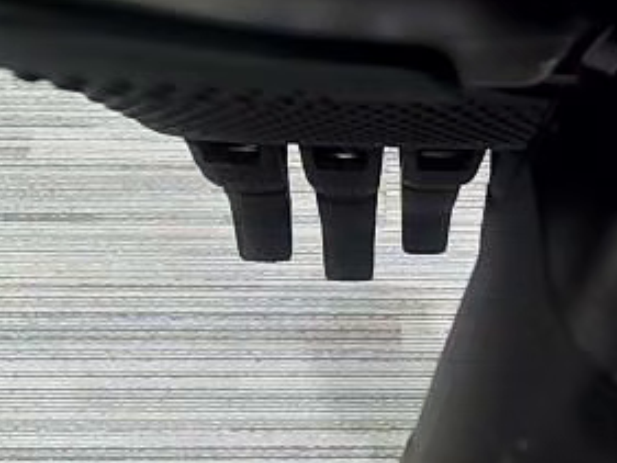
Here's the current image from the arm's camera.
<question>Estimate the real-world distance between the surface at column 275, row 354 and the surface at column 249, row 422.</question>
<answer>6.3 centimetres.</answer>
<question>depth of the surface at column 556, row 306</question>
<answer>7.2 centimetres.</answer>
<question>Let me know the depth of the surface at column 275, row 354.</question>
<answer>60.4 centimetres.</answer>
